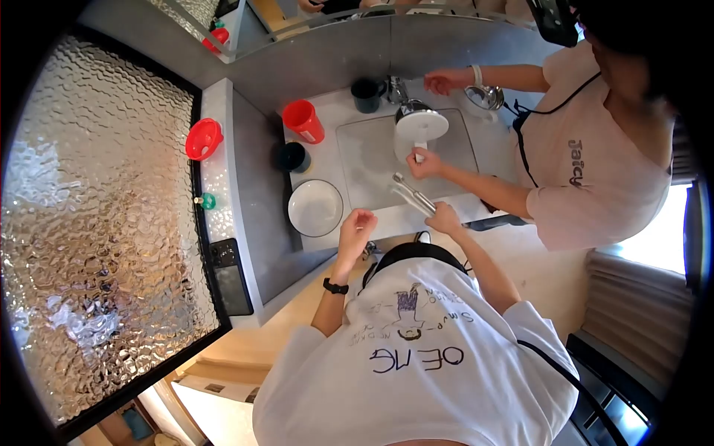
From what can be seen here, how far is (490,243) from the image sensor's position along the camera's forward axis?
1767 mm

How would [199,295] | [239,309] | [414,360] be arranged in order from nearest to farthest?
[414,360], [199,295], [239,309]

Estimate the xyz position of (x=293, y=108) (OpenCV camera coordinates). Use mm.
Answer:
(-148, -337, 516)

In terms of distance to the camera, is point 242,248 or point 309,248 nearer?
point 242,248

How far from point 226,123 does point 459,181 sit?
60.5cm

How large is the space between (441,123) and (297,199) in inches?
18.77

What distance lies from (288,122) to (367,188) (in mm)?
375

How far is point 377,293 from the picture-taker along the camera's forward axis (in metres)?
0.45

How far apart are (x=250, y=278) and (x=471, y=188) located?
0.59 m

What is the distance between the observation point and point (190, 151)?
15.15 inches

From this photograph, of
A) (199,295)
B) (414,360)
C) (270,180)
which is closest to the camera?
(414,360)

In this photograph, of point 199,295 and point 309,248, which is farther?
point 309,248

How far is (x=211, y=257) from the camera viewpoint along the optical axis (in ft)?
1.40

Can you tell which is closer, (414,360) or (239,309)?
(414,360)

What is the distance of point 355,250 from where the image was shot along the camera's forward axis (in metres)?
0.48

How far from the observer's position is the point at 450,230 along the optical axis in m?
0.52

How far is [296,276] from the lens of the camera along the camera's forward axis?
0.76 m

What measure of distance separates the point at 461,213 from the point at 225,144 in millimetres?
665

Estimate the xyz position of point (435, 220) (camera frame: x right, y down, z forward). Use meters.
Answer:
(0.223, -0.044, 0.574)

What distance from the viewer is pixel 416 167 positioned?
571 millimetres

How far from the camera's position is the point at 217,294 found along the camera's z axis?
1.414ft

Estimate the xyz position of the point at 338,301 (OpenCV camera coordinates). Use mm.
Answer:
(-26, 139, 487)

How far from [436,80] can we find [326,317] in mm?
680
